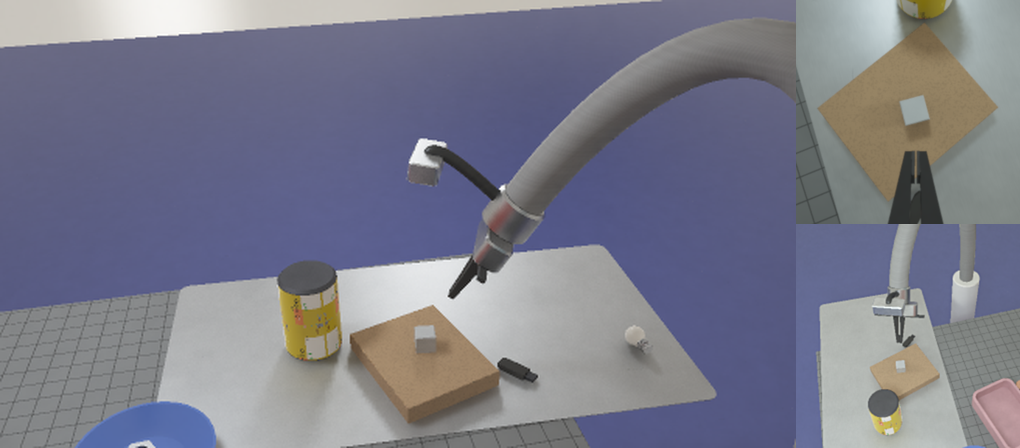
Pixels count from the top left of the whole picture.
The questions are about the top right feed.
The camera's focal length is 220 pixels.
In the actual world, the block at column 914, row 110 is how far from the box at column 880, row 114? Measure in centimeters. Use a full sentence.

The vector from the block at column 914, row 110 to the box at column 880, row 114 has a length of 4.5 centimeters.

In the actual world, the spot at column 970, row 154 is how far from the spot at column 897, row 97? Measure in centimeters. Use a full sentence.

The vector from the spot at column 970, row 154 to the spot at column 897, row 97 has a length of 10.7 centimeters.

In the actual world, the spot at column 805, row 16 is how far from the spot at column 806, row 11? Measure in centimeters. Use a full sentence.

The vector from the spot at column 805, row 16 to the spot at column 806, row 11 has a length of 0.6 centimeters.

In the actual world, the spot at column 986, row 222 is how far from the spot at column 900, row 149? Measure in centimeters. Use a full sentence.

The vector from the spot at column 986, row 222 to the spot at column 900, row 149 has a length of 12.8 centimeters.

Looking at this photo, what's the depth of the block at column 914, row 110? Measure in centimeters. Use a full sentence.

In camera coordinates, the block at column 914, row 110 has a depth of 21.1 centimeters.

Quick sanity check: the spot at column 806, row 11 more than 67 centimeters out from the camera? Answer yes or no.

No.

